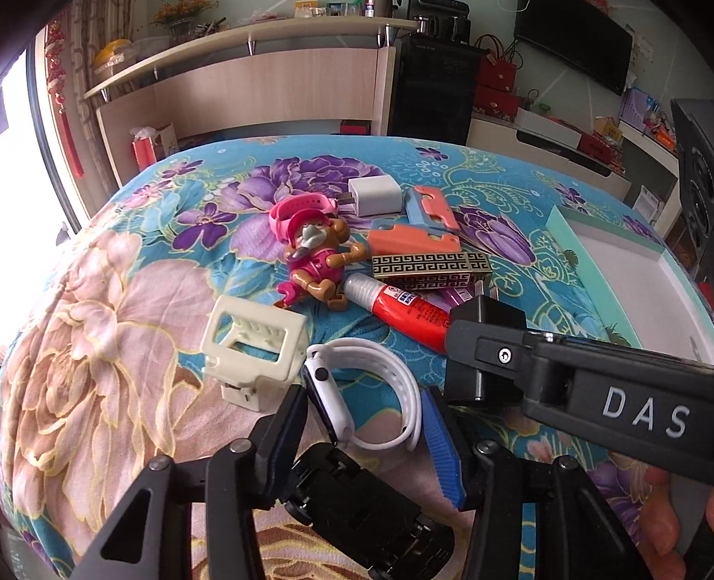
Please estimate how far pixel column 285, row 271 lies from pixel column 569, row 170. (Unit: m)
About 1.770 m.
How far back from the lens is pixel column 186, row 394? (Unit: m)
About 0.132 m.
am i right that pixel column 285, row 271 is further from camera than pixel column 437, row 498
Write 1 for yes and 0 for no.
1
What's the spatial distance between pixel column 552, row 193 and pixel column 186, row 394? (Unit: m)
About 0.498 m.
Any idea how far pixel column 278, row 79 is from pixel column 437, row 498? (Unit: m)
About 1.573 m.
